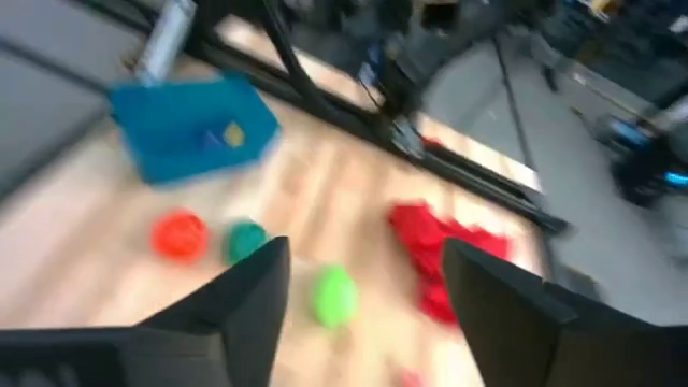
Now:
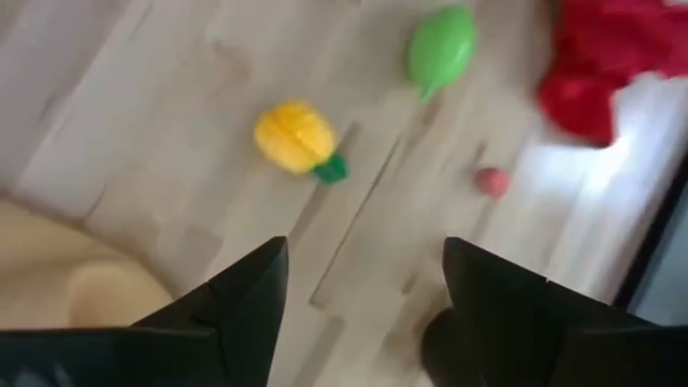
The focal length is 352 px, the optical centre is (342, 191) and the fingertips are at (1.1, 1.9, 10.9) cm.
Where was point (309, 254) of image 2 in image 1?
out of view
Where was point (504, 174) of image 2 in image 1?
[414, 374]
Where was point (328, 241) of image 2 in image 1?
out of view
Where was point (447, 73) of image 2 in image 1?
[347, 311]
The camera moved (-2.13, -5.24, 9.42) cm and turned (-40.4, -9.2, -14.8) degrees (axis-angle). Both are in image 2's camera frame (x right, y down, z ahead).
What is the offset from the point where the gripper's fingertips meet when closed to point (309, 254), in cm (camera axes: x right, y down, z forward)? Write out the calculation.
Match in image 1: out of view, so can't triangulate
Depth by eye ≈ 30.0 cm
Right of the camera = (x − centre x) × depth ÷ focal length = (309 − 342) × 30.0 ÷ 352 = -2.8 cm
Down from the camera = (y − centre y) × depth ÷ focal length = (254 − 191) × 30.0 ÷ 352 = 5.4 cm
Offset = (right, down, depth) − fingertips = (-2.8, 5.4, 30.0) − (1.1, 1.9, 10.9) = (-3.9, 3.5, 19.1) cm
Between the fingers? no
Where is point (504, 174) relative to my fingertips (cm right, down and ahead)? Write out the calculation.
Match in image 1: (414, 374)
Lens distortion: small
Without the rotation = (414, 374) rotated by (40.4, 9.2, 14.8) degrees = (451, 133)
Shift in x = 451 − 504 = -53 px
Pixels from centre = 451 − 342 = 109 px
Depth = (focal length × move right − pixels from centre × move ahead) ÷ shift = (352 × (-2.13) − 109 × 9.42) ÷ (-53) = (-749.76 − 1026.78) ÷ (-53) = -1776.54 ÷ (-53) = 33.5 cm
Right of the camera = (x − centre x) × depth ÷ focal length = (504 − 342) × 33.5 ÷ 352 = 15.4 cm
Down from the camera = (y − centre y) × depth ÷ focal length = (174 − 191) × 33.5 ÷ 352 = -1.6 cm
Offset = (right, down, depth) − fingertips = (15.4, -1.6, 33.5) − (1.1, 1.9, 10.9) = (14.3, -3.5, 22.6) cm
Between the fingers? no
